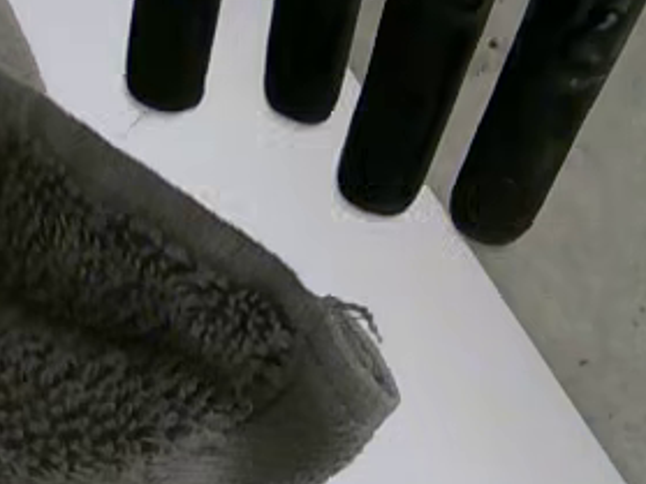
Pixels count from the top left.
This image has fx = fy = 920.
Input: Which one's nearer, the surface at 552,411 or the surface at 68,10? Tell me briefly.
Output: The surface at 68,10 is the nearer one.
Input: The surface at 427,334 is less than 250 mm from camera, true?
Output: nope
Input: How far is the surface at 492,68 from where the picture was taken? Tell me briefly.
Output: 568 mm.
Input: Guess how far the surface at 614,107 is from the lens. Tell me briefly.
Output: I'd say 550 mm.
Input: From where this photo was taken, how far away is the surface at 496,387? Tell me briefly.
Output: Roughly 478 mm from the viewpoint.
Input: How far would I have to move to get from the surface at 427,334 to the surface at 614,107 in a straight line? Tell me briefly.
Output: The distance is about 190 mm.
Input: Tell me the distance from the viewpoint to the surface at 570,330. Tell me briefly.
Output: Roughly 568 mm.
